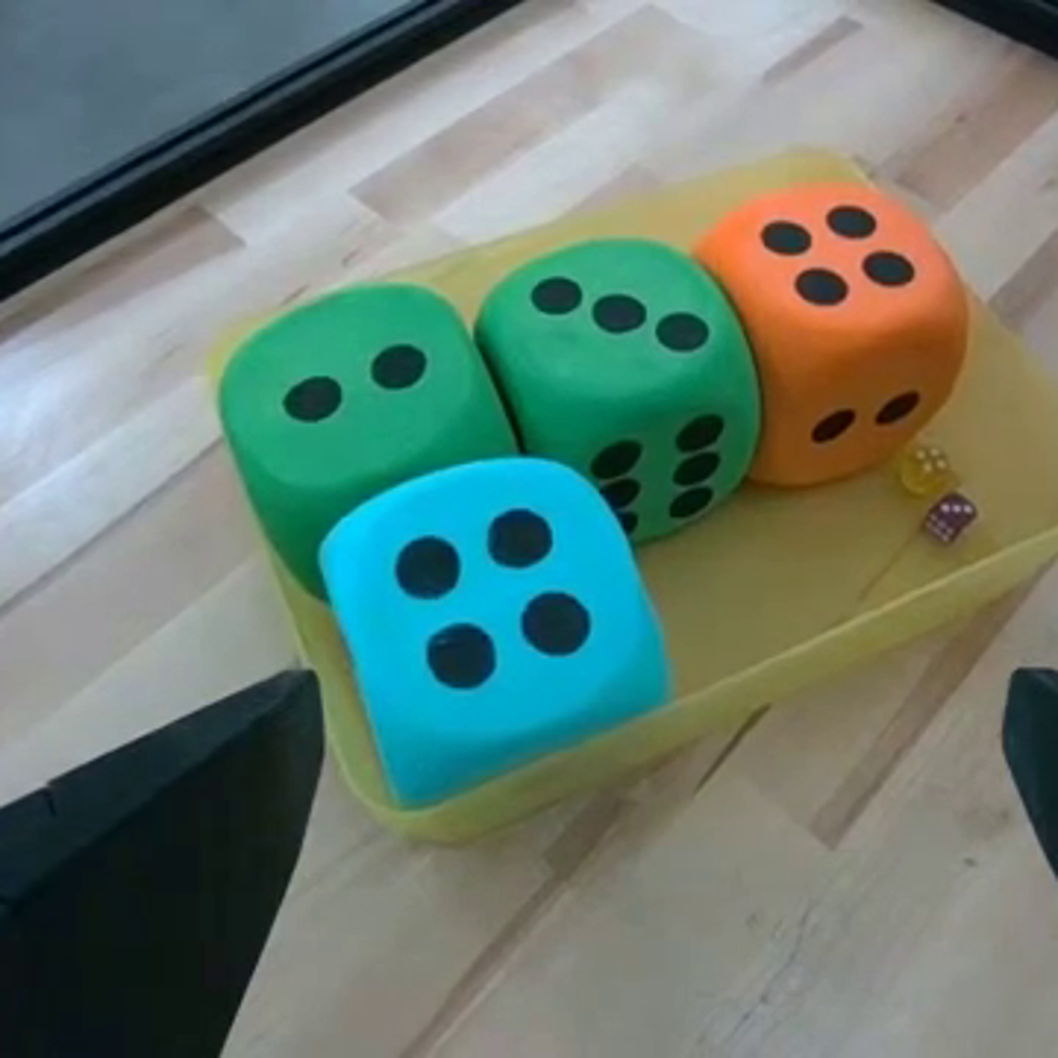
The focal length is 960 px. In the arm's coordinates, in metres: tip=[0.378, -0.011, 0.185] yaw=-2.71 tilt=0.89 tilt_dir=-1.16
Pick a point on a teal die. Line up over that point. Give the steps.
Teal die: pixel (489, 615)
Going straight down, the gripper lands at: (605, 951)
Offset right in the image ≈ -0.032 m
Offset up in the image ≈ 0.067 m
Image right, in the arm's axes = (cos(yaw), sin(yaw)) = (cos(-2.71), sin(-2.71)) = (-0.908, -0.418)
Image up, in the arm's axes = (-sin(yaw), cos(yaw)) = (0.418, -0.908)
Move = offset right × image right + offset up × image up = -0.032 × (-0.908, -0.418) + 0.067 × (0.418, -0.908) = (0.057, -0.047) m
Goal = tip + move = (0.378, -0.011) + (0.057, -0.047) = (0.435, -0.058) m
Distance to move = √(0.057² + (-0.047)²) = 0.074 m
Lined up before moving (within 0.02 m)? 0.074 ≥ 0.02, so no
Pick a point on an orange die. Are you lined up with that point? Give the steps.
Orange die: pixel (839, 286)
Going straight down, the gripper lands at: (605, 951)
Offset right in the image ≈ 0.075 m
Offset up in the image ≈ 0.190 m
Image right, in the arm's axes = (cos(yaw), sin(yaw)) = (cos(-2.71), sin(-2.71)) = (-0.908, -0.418)
Image up, in the arm's axes = (-sin(yaw), cos(yaw)) = (0.418, -0.908)
Move = offset right × image right + offset up × image up = 0.075 × (-0.908, -0.418) + 0.190 × (0.418, -0.908) = (0.011, -0.204) m
Goal = tip + move = (0.378, -0.011) + (0.011, -0.204) = (0.389, -0.215) m
Distance to move = √(0.011² + (-0.204)²) = 0.204 m
Lined up (within 0.02 m)? 0.204 ≥ 0.02, so no
